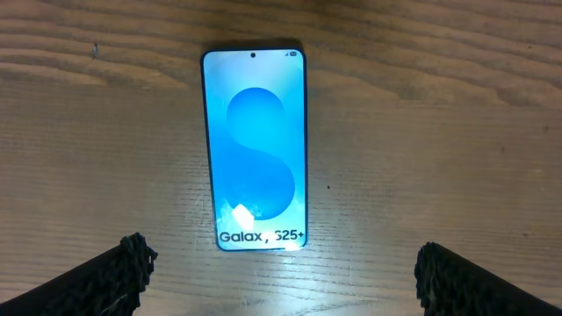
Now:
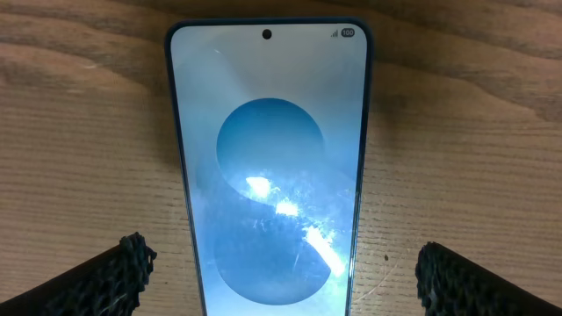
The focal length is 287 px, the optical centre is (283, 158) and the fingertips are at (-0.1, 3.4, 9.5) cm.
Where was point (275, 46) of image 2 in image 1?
[257, 62]
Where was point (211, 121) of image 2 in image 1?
[223, 103]
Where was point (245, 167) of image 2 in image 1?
[242, 129]
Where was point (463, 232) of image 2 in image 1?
[372, 168]
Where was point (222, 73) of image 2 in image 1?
[230, 75]
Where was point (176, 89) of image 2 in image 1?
[205, 86]
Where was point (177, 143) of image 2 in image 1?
[204, 117]
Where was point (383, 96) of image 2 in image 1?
[316, 87]
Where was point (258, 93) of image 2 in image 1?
[249, 85]
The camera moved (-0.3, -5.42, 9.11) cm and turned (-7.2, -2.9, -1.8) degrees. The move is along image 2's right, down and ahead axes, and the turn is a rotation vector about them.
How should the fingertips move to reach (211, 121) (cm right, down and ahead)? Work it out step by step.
Match in image 1: (223, 103)
Lens distortion: small
With the camera's turn undone = (223, 103) rotated by (7.2, 2.9, 1.8) degrees = (239, 63)
Shift in y = 63 - 121 = -58 px
Pixels from centre = 63 - 158 = -95 px
Depth = (focal length * move down - pixels from centre * move ahead) / shift = (287 * (-5.42) - (-95) * 9.11) / (-58) = (-1555.54 - (-865.45)) / (-58) = -690.09 / (-58) = 11.9 cm
Right of the camera = (x - centre x) * depth / focal length = (211 - 283) * 11.9 / 287 = -3.0 cm
Down from the camera = (y - centre y) * depth / focal length = (121 - 158) * 11.9 / 287 = -1.5 cm
Offset = (right, down, depth) - fingertips = (-3.0, -1.5, 11.9) - (-0.1, 3.4, 9.5) = (-2.9, -4.9, 2.4) cm
Would the fingertips close on that exact spot? no
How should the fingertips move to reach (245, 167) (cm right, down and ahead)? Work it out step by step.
Match in image 1: (242, 129)
Lens distortion: small
With the camera's turn undone = (242, 129) rotated by (7.2, 2.9, 1.8) degrees = (258, 91)
Shift in y = 91 - 167 = -76 px
Pixels from centre = 91 - 158 = -67 px
Depth = (focal length * move down - pixels from centre * move ahead) / shift = (287 * (-5.42) - (-67) * 9.11) / (-76) = (-1555.54 - (-610.37)) / (-76) = -945.17 / (-76) = 12.4 cm
Right of the camera = (x - centre x) * depth / focal length = (245 - 283) * 12.4 / 287 = -1.6 cm
Down from the camera = (y - centre y) * depth / focal length = (167 - 158) * 12.4 / 287 = 0.4 cm
Offset = (right, down, depth) - fingertips = (-1.6, 0.4, 12.4) - (-0.1, 3.4, 9.5) = (-1.5, -3.0, 2.9) cm
Would the fingertips close on that exact spot? no
